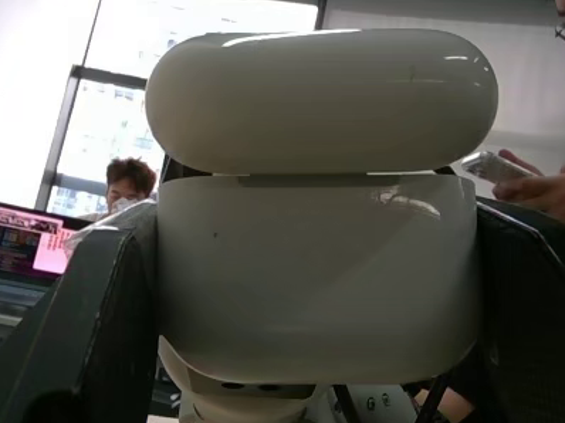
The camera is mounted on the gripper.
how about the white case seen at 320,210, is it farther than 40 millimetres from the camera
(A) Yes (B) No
(A) Yes
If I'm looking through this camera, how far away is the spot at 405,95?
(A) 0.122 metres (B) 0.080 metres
(B) 0.080 metres
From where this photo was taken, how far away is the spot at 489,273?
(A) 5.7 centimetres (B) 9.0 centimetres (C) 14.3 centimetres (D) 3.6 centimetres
(B) 9.0 centimetres
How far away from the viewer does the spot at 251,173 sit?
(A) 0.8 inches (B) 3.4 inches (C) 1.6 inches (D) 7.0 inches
(B) 3.4 inches
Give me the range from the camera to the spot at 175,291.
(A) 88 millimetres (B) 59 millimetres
(A) 88 millimetres
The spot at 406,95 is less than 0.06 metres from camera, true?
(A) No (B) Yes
(A) No
